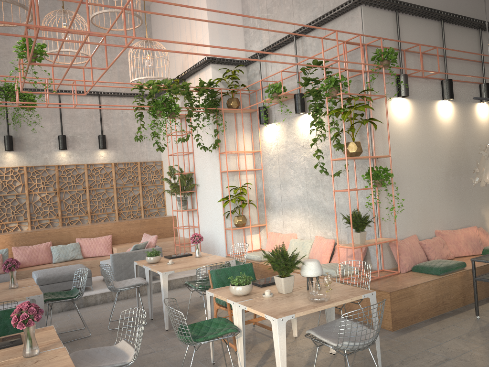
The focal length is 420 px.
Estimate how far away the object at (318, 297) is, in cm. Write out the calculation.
Edge pixels: (307, 298), (330, 296)
Real size ≈ 21.4 cm
Size in the image = sqrt((330 - 307)^2 + (298 - 296)^2) = 23 px
Depth = focal length * real size / size in the image = 420 * 21.4 / 23 = 390.8 cm
